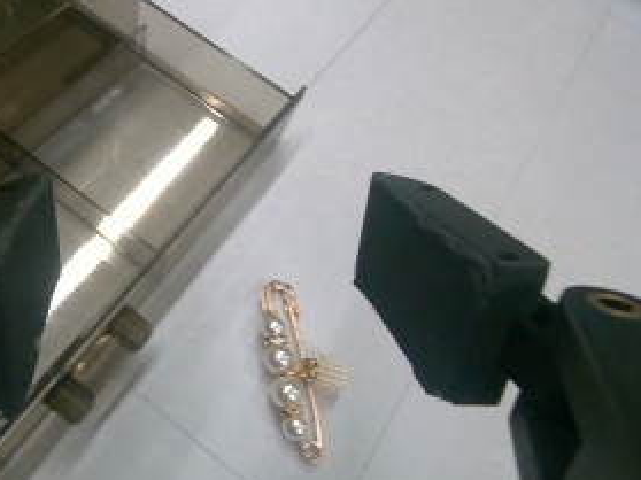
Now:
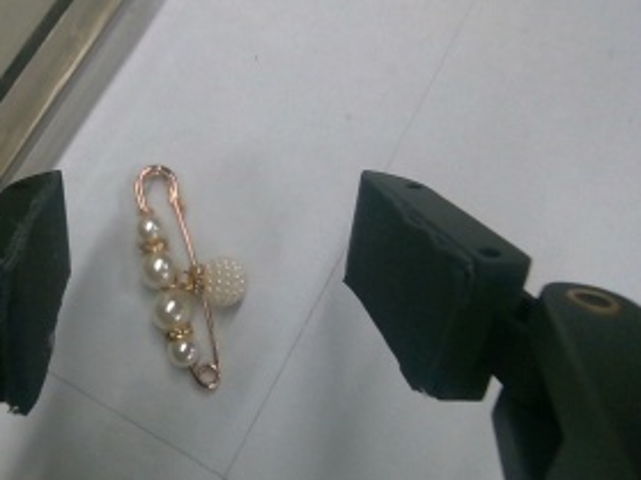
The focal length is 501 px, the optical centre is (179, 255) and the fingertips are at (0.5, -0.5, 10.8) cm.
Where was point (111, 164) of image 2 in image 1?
[242, 275]
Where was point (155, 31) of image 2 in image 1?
[277, 186]
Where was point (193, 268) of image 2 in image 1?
[306, 360]
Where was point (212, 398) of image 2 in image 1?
[314, 473]
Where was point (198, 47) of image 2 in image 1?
[309, 201]
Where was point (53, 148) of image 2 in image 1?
[199, 258]
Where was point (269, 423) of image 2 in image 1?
out of view
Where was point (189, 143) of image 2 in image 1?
[301, 269]
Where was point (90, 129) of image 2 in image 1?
[226, 249]
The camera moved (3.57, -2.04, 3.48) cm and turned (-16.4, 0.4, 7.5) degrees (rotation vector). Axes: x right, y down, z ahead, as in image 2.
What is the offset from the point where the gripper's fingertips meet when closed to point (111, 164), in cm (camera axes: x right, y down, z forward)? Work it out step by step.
Match in image 1: (242, 275)
Lens distortion: small
Corrected for the turn = (242, 275) rotated by (16.4, -0.4, -7.5) degrees = (233, 121)
Disparity in x = 233 - 111 = 122 px
Pixels from centre = 233 - 179 = 54 px
Depth = (focal length * move right - pixels from centre * move ahead) / disparity = (501 * 3.57 - 54 * 3.48) / 122 = (1788.57 - 187.92) / 122 = 1600.65 / 122 = 13.1 cm
Right of the camera = (x - centre x) * depth / focal length = (111 - 179) * 13.1 / 501 = -1.8 cm
Down from the camera = (y - centre y) * depth / focal length = (164 - 255) * 13.1 / 501 = -2.4 cm
Offset = (right, down, depth) - fingertips = (-1.8, -2.4, 13.1) - (0.5, -0.5, 10.8) = (-2.3, -1.9, 2.3) cm
Is that point where the fingertips would close? no
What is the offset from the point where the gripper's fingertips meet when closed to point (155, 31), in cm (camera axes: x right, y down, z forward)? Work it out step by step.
Match in image 1: (277, 186)
Lens distortion: small
Corrected for the turn = (277, 186) rotated by (16.4, -0.4, -7.5) degrees = (261, 16)
Disparity in x = 261 - 155 = 106 px
Pixels from centre = 261 - 179 = 82 px
Depth = (focal length * move right - pixels from centre * move ahead) / disparity = (501 * 3.57 - 82 * 3.48) / 106 = (1788.57 - 285.36) / 106 = 1503.21 / 106 = 14.2 cm
Right of the camera = (x - centre x) * depth / focal length = (155 - 179) * 14.2 / 501 = -0.7 cm
Down from the camera = (y - centre y) * depth / focal length = (31 - 255) * 14.2 / 501 = -6.3 cm
Offset = (right, down, depth) - fingertips = (-0.7, -6.3, 14.2) - (0.5, -0.5, 10.8) = (-1.2, -5.8, 3.4) cm
Is that point where the fingertips would close? no
